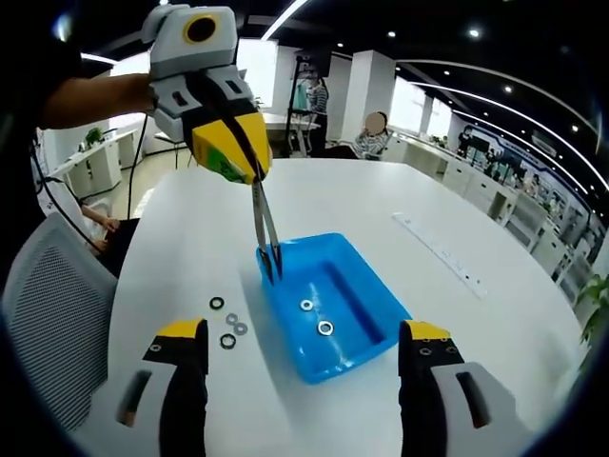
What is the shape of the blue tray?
Rectangular with rounded corners
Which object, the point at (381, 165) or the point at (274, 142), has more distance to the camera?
point at (274, 142)
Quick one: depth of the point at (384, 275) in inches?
11.7
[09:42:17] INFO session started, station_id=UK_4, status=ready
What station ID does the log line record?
The log line records the station ID UK_4.
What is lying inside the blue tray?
Two small washers are lying inside the blue tray.
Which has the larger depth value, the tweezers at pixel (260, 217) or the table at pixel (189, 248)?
table
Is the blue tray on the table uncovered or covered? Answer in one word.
Uncovered
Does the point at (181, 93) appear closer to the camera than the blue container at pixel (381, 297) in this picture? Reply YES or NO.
YES
